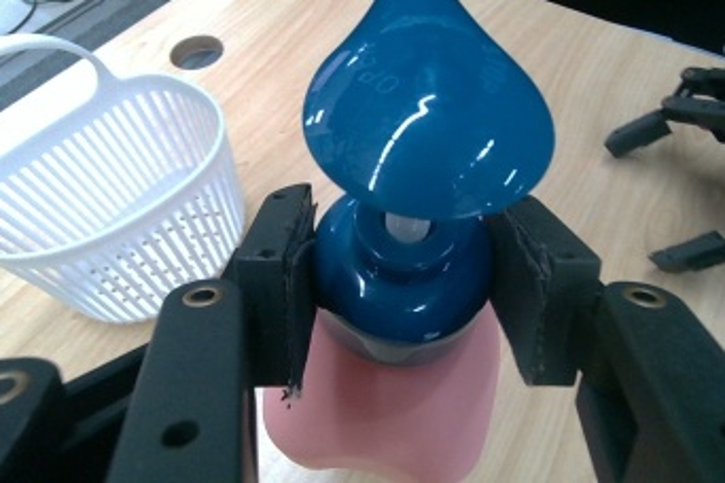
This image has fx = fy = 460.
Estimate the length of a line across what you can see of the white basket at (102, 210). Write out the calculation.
Physical span: about 12.2 cm
Edges: (42, 288), (114, 78)
Span in the image = sqrt((114 - 42)^2 + (288 - 78)^2) = 222 px
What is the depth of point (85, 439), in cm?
6.2
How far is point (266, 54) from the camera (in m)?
0.42
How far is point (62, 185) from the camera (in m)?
0.27
